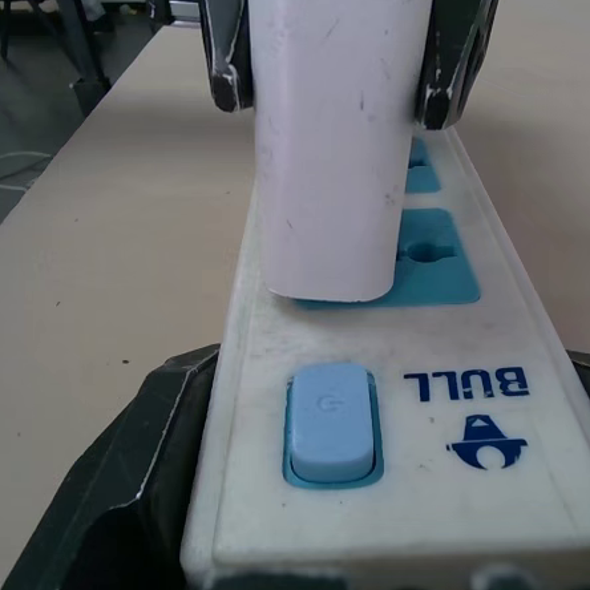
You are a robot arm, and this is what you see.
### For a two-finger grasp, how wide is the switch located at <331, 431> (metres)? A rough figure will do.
0.01

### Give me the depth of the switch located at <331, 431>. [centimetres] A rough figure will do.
7

